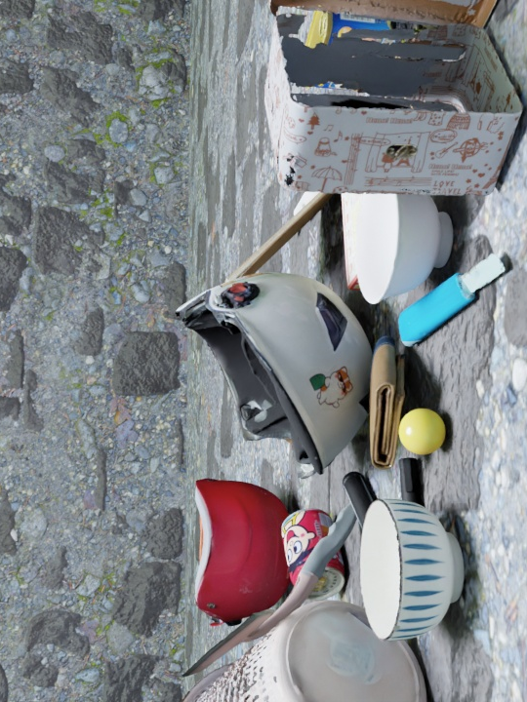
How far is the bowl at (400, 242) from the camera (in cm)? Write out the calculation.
Edges: (377, 194), (377, 303)
Physical span ~ 9.7 cm
Span in the image = 303 - 194 = 109 px
Focal length ~ 900 px
Distance = focal length * physical span / span in the image = 900 * 9.7 / 109 = 80.1 cm
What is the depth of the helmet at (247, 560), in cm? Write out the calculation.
Edges: (236, 481), (236, 624)
Physical span ~ 21.3 cm
Span in the image = 624 - 481 = 143 px
Distance = focal length * physical span / span in the image = 900 * 21.3 / 143 = 134.1 cm
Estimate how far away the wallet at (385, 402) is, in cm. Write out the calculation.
Edges: (390, 337), (384, 468)
Physical span ~ 12.4 cm
Span in the image = sqrt((390 - 384)**2 + (468 - 337)**2) = 131 px
Distance = focal length * physical span / span in the image = 900 * 12.4 / 131 = 85.2 cm
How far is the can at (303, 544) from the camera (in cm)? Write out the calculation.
Edges: (306, 509), (322, 599)
Physical span ~ 11.2 cm
Span in the image = sqrt((322 - 306)**2 + (599 - 509)**2) = 91 px
Distance = focal length * physical span / span in the image = 900 * 11.2 / 91 = 110.8 cm
